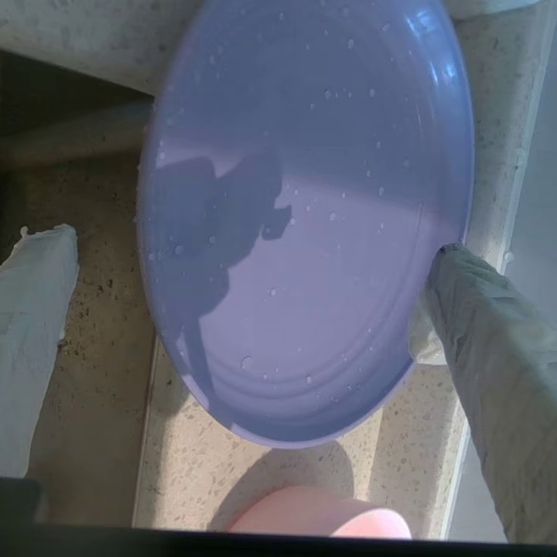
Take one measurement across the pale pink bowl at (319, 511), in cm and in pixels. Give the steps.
Physical size ≈ 7.1 cm
Opposite edges: (247, 508), (400, 515)
Size in the image = √((400 - 247)² + (515 - 508)²) = 153 px
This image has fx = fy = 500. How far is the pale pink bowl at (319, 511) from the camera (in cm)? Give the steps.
Depth = focal length × physical size / size in the image = 500 × 7.1 / 153 = 23.2 cm
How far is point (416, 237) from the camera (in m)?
0.25
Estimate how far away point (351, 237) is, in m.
0.23
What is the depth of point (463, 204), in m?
0.25
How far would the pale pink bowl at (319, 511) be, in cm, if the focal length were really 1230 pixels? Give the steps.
Depth = focal length × physical size / size in the image = 1230 × 7.1 / 153 = 57.1 cm
